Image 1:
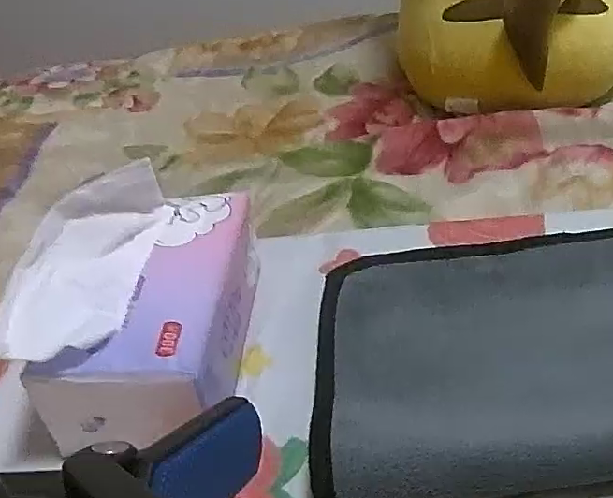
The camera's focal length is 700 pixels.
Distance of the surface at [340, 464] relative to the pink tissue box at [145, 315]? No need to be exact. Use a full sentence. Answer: The actual distance between the pink tissue box at [145, 315] and the surface at [340, 464] is close to 115 millimetres.
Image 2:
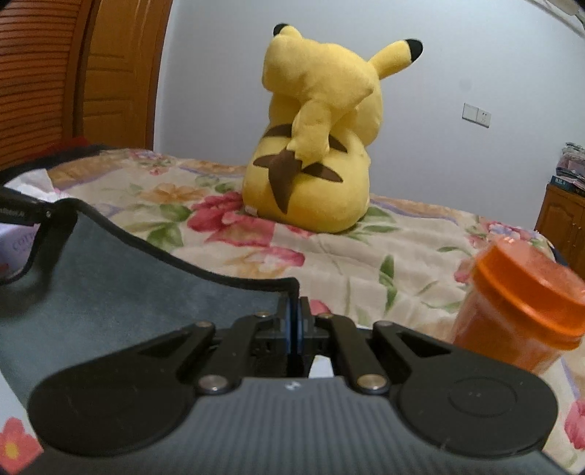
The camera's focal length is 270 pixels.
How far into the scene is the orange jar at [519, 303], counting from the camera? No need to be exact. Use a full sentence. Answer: In this image, the depth of the orange jar at [519, 303] is roughly 84 millimetres.
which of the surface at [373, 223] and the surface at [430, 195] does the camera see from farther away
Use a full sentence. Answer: When the surface at [373, 223] and the surface at [430, 195] are compared by camera distance, the farther is the surface at [430, 195].
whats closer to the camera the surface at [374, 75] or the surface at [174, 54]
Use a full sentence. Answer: Looking at the surface at [374, 75] and the surface at [174, 54], the camera sits closer to the surface at [374, 75].
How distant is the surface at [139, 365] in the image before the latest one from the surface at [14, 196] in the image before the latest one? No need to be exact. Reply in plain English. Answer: Straight-line distance, the surface at [14, 196] in the image before the latest one to the surface at [139, 365] in the image before the latest one: 393 millimetres.
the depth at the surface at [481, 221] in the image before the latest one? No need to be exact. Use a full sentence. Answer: The distance between the lens and the surface at [481, 221] in the image before the latest one is 454 millimetres.
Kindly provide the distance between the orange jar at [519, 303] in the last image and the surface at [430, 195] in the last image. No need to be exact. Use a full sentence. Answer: The estimated distance from the surface at [430, 195] in the last image to the orange jar at [519, 303] in the last image is 1446 millimetres.
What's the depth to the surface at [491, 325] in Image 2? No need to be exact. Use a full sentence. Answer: The surface at [491, 325] in Image 2 is at a depth of 98 millimetres.
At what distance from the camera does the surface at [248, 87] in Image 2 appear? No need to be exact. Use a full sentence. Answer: Seen from the camera, the surface at [248, 87] in Image 2 lies at a depth of 1383 millimetres.
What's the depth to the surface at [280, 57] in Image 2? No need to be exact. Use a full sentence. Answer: In camera coordinates, the surface at [280, 57] in Image 2 has a depth of 375 millimetres.
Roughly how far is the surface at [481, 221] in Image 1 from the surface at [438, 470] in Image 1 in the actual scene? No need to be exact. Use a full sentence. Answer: The 3D distance between the surface at [481, 221] in Image 1 and the surface at [438, 470] in Image 1 comes to 224 millimetres.
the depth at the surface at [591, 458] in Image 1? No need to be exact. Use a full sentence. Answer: The camera sees the surface at [591, 458] in Image 1 at a depth of 261 millimetres.
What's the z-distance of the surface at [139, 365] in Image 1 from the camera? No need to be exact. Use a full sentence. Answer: The distance between the lens and the surface at [139, 365] in Image 1 is 301 millimetres.
